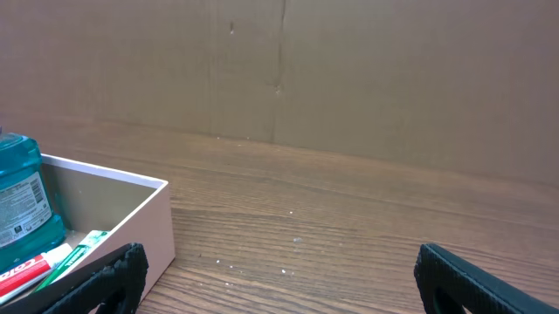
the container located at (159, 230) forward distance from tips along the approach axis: 15.1 centimeters
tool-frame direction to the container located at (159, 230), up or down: down
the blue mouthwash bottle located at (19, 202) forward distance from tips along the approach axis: 15.3 centimeters
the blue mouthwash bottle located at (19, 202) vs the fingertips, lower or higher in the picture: higher
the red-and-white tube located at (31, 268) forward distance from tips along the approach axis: 12.7 centimeters
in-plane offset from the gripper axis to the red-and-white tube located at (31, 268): 23.7 centimeters left, then 13.9 centimeters down
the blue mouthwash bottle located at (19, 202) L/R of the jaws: left
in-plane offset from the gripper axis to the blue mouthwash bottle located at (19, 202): 24.8 centimeters left, then 8.2 centimeters down
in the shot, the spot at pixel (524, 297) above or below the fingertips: below
